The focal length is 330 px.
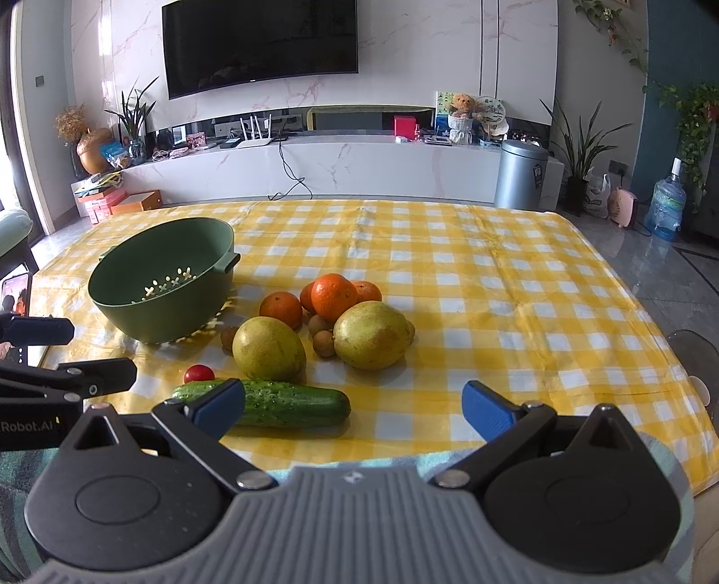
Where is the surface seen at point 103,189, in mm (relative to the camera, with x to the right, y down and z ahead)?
(-1668, -751, 1682)

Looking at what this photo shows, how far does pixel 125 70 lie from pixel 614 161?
3.469 metres

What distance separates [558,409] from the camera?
0.263 metres

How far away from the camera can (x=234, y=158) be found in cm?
172.2

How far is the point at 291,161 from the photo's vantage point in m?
1.719

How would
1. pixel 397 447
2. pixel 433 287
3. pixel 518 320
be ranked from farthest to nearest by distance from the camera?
pixel 433 287, pixel 518 320, pixel 397 447

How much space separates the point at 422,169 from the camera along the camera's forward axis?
168.8 centimetres

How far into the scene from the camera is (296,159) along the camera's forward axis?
67.44 inches

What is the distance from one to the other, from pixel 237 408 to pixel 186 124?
94.47 inches

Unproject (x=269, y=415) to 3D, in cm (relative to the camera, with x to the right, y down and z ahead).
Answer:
(-6.6, 8.8, 24.6)

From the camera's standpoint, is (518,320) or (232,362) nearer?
(232,362)

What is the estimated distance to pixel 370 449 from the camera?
249mm

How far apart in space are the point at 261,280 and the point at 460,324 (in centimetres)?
26.1

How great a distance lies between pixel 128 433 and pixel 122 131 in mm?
2695

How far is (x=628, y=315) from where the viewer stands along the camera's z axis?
0.360 m

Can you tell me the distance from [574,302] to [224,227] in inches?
18.66

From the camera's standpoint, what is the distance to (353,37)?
4.566ft

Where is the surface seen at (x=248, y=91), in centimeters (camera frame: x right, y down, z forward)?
(-64.4, -128.4, 168.7)

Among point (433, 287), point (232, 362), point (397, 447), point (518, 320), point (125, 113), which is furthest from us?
point (125, 113)

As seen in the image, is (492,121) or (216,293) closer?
(216,293)

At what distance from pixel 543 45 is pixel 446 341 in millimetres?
2101

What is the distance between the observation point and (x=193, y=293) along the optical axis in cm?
30.8

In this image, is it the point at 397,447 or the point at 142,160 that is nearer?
the point at 397,447
